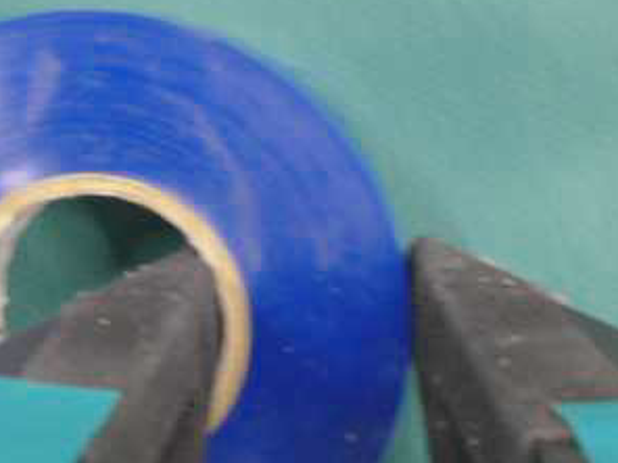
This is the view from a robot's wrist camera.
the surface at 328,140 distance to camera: 15.7 cm.
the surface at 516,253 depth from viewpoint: 15.5 cm.
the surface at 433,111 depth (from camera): 15.3 cm.
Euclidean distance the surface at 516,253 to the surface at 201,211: 3.7 cm.
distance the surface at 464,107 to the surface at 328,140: 1.6 cm.
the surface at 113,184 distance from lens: 15.7 cm.
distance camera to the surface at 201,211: 15.6 cm.
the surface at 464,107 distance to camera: 15.3 cm.
